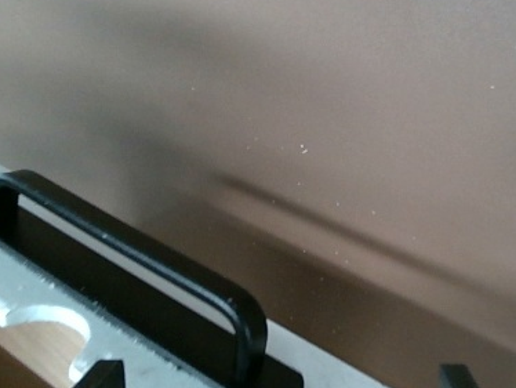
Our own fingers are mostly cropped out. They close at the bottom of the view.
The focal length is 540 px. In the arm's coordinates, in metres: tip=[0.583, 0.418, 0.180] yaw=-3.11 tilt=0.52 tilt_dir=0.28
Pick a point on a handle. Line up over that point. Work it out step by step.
Handle: pixel (148, 253)
Going straight down, the gripper lands at: (447, 218)
Offset right in the image ~ -0.089 m
Offset up in the image ~ 0.014 m (measured parallel to the ground, though from here the point appears below the landing spot)
Image right, in the arm's axes = (cos(yaw), sin(yaw)) = (cos(-3.11), sin(-3.11)) = (-1.000, -0.032)
Image up, in the arm's axes = (-sin(yaw), cos(yaw)) = (0.032, -1.000)
Move = offset right * image right + offset up * image up = -0.089 * (-1.000, -0.032) + 0.014 * (0.032, -1.000) = (0.089, -0.011) m
New position = tip + move = (0.583, 0.418) + (0.089, -0.011) = (0.672, 0.407) m
Length of the move = sqrt(0.089**2 + (-0.011)**2) = 0.090 m
Lined up to begin with (within 0.02 m)? 0.090 >= 0.02, so no
